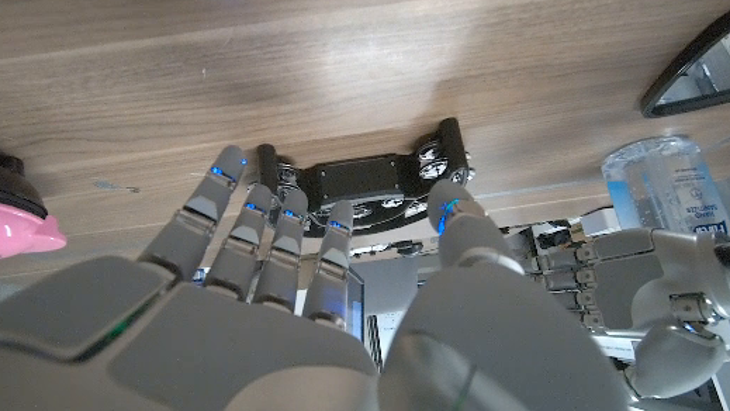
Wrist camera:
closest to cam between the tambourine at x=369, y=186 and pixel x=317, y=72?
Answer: pixel x=317, y=72
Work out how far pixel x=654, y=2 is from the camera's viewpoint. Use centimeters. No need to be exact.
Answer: 22 cm
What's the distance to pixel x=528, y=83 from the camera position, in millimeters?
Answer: 272 mm
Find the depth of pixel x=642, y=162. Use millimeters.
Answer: 429 mm
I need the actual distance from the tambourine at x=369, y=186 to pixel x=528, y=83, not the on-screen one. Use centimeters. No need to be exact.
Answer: 15 cm
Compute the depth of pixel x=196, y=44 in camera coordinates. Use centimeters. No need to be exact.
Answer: 18 cm
